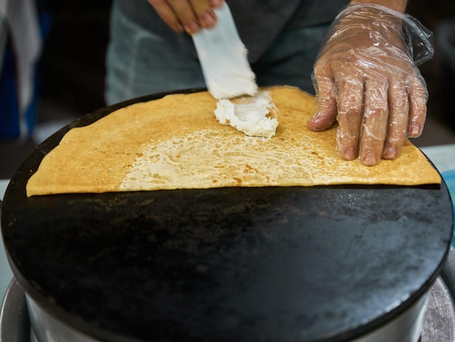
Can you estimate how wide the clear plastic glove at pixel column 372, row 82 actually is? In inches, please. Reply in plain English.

4.2 inches

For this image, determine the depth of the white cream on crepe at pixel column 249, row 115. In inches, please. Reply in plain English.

It's about 28.4 inches away.

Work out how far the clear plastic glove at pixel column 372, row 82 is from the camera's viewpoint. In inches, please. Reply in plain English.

It's about 27.6 inches away.

